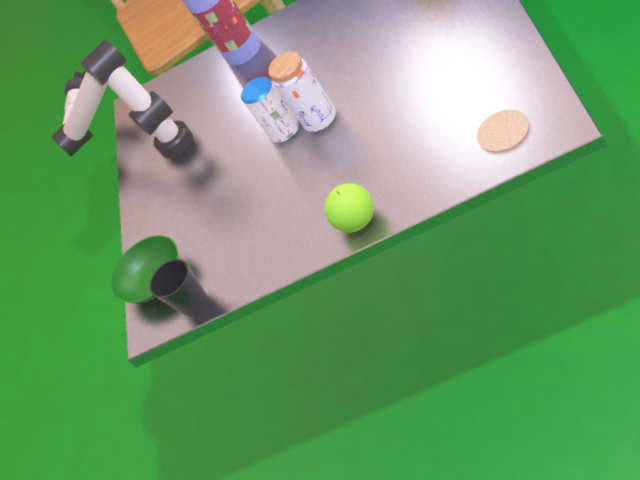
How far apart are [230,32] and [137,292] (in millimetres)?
596

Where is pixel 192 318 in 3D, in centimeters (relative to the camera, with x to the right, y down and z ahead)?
(-22.4, 13.8, 164.3)

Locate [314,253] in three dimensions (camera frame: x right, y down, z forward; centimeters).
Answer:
(-0.9, 2.3, 160.2)

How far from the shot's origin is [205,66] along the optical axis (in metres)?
2.077

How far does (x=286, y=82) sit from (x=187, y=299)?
1.403 ft

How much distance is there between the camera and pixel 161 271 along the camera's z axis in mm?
1633

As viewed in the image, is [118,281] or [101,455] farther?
[101,455]

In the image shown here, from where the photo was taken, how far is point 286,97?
1.713 meters

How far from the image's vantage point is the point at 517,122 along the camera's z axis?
1.561 metres

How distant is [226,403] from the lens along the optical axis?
7.850 feet

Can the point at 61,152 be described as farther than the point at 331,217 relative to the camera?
Yes

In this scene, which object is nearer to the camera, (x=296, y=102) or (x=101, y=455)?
(x=296, y=102)

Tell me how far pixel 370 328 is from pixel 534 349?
42.7 cm

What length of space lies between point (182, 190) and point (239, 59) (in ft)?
1.119

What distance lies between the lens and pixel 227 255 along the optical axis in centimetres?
169.6

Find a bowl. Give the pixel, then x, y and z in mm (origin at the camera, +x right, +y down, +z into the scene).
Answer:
[141, 268], at (-338, 54, 1769)

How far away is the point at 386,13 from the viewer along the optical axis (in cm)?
189.5

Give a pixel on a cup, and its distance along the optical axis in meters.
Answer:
(186, 294), 1.595 meters

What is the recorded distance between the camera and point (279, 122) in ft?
5.795
